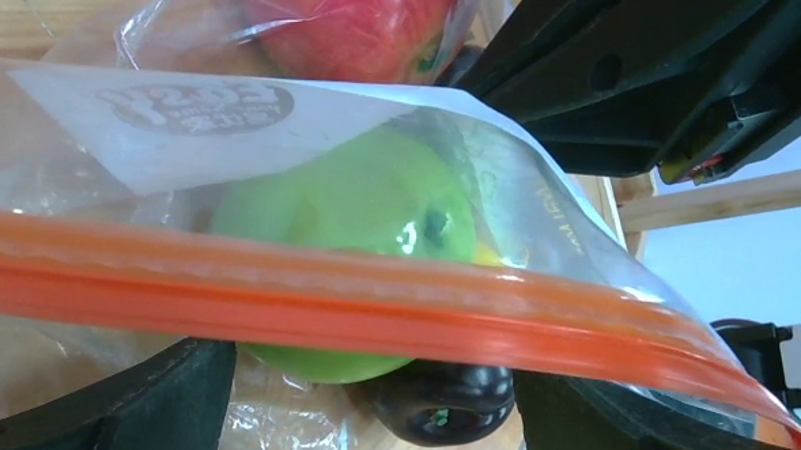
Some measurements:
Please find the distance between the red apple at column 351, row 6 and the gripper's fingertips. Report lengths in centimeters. 10.3 centimeters.
